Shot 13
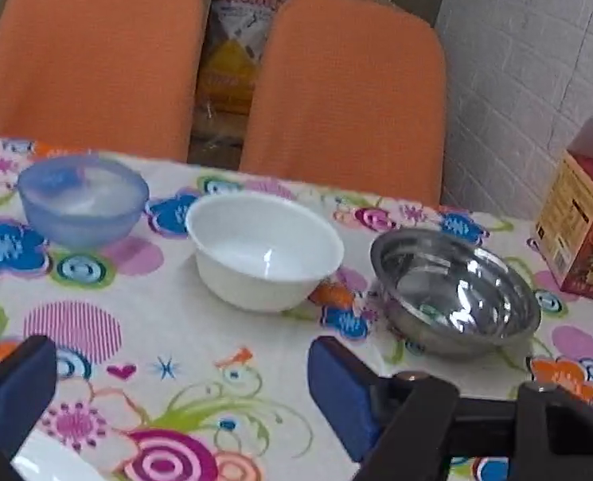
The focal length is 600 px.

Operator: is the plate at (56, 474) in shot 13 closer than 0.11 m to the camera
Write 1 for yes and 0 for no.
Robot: 0
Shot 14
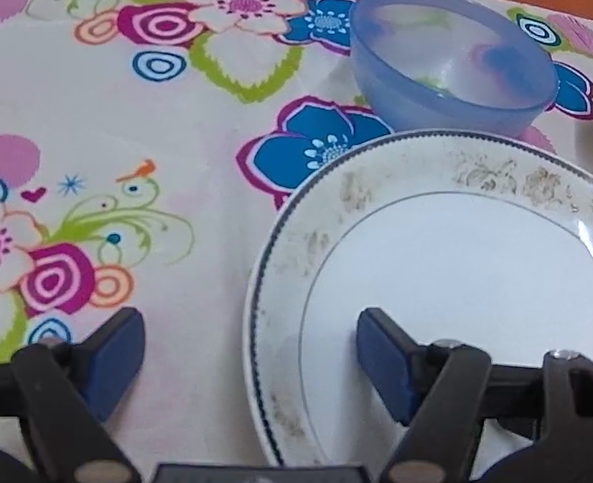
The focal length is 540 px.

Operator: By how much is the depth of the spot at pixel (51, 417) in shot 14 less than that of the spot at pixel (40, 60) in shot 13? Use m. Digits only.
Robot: 0.779
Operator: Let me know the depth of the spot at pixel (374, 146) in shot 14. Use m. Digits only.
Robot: 0.180
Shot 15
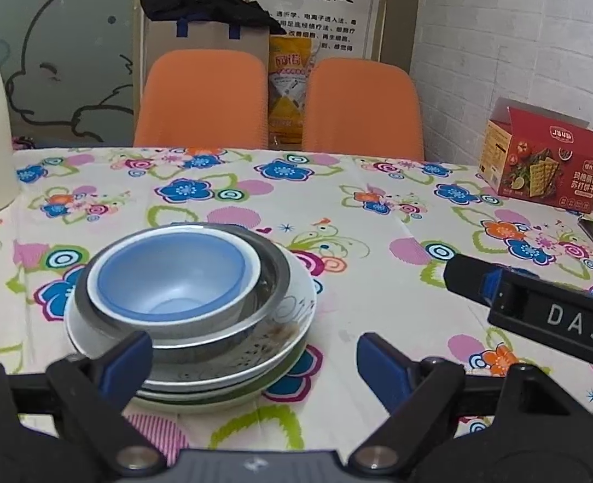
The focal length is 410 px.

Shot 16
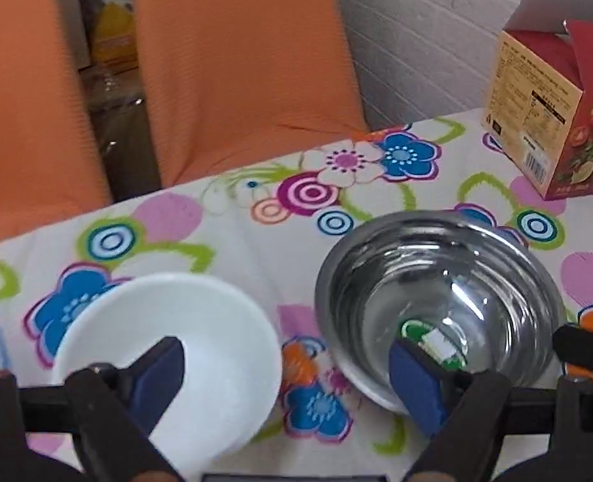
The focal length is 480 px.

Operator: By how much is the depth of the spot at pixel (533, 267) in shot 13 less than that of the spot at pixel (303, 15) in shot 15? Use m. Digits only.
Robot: 0.764
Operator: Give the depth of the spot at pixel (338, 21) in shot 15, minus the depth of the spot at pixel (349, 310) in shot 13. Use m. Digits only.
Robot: 0.928
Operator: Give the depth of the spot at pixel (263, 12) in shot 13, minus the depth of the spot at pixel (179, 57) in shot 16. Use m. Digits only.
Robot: 0.552
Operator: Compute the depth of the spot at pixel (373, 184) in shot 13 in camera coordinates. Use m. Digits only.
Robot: 1.042
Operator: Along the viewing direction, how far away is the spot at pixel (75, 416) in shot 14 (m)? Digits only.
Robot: 0.074
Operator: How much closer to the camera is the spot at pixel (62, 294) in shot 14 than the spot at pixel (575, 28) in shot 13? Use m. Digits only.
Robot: 0.719
